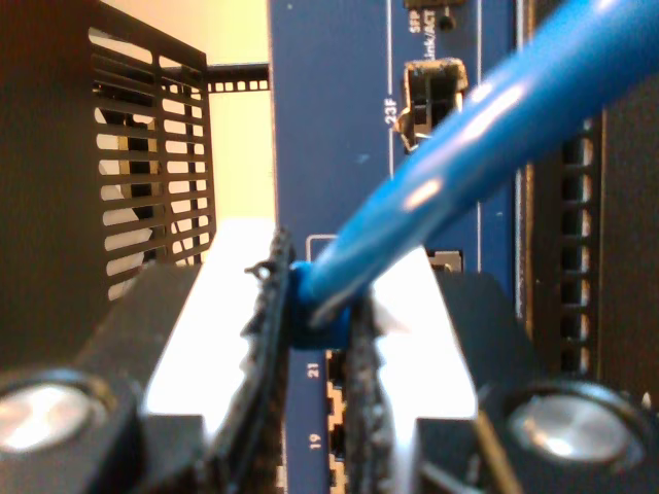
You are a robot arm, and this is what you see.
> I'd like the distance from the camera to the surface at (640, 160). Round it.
11 cm or so.
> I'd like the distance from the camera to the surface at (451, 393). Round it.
7 cm or so.
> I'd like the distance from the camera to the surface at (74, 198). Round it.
35 cm or so.
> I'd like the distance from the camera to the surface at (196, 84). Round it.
55 cm or so.
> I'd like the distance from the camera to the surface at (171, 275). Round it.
9 cm or so.
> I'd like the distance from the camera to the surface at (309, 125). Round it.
12 cm or so.
